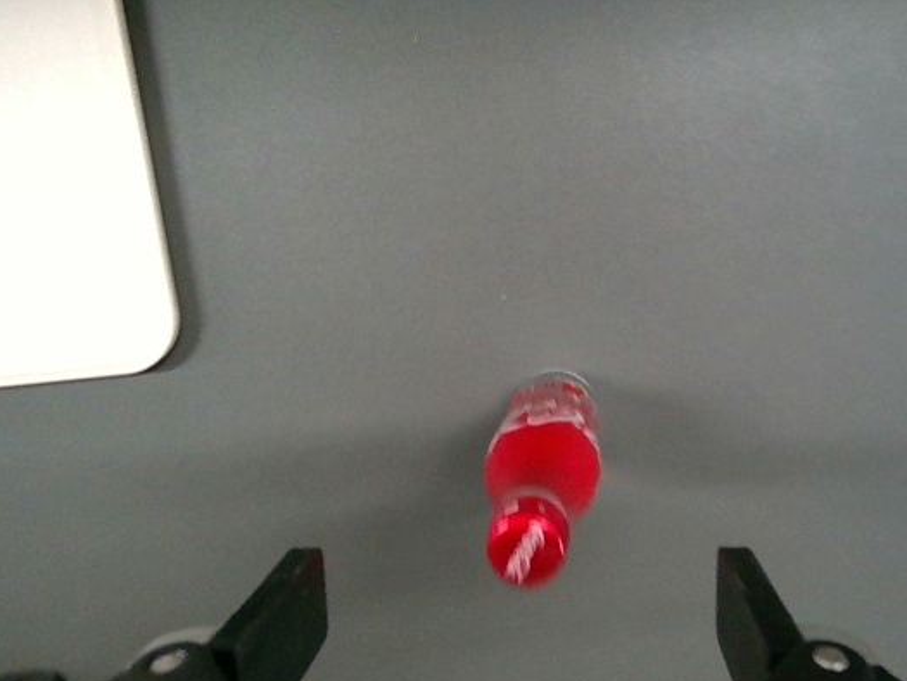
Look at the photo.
What's the camera depth reading for the bottle at 543,472? 26.1 centimeters.
Say the move that gets the fingers lined up with the tray at 75,177. 27.5 centimeters to the left; 11.3 centimeters up.
Compute the lateral displacement of the bottle at 543,472 from the center of the fingertips. 0.4 centimeters to the right.
